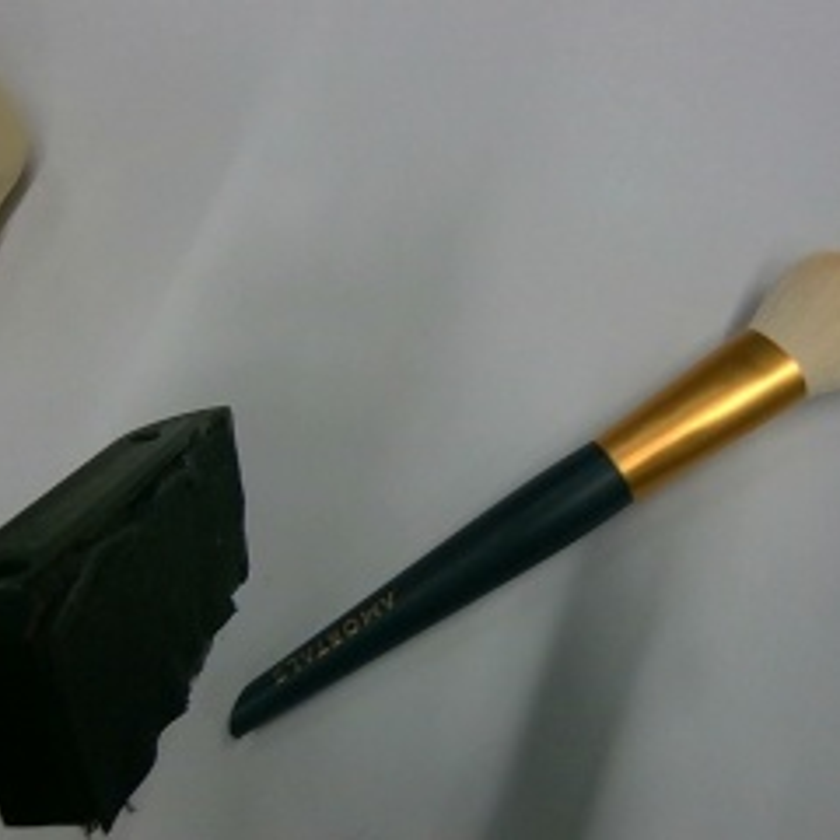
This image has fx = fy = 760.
Which side edge of the image, left or right, would the gold ferrule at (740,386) reach first if pushed sideways along the shortest route out?
A. left
B. right
B
Laying a cloth over one half of the frame, left or right, which half leaves the gold ferrule uncovered?
A. left
B. right
A
